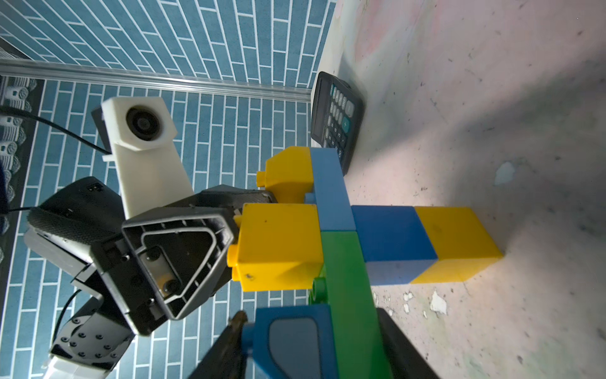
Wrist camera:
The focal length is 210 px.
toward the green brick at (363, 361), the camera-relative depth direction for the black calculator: closer
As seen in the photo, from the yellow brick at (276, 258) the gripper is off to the right.
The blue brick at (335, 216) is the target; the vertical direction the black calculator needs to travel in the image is down.
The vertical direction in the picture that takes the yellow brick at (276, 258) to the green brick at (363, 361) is down.
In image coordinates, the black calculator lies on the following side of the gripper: right.
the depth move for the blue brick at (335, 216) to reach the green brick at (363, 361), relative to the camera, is closer
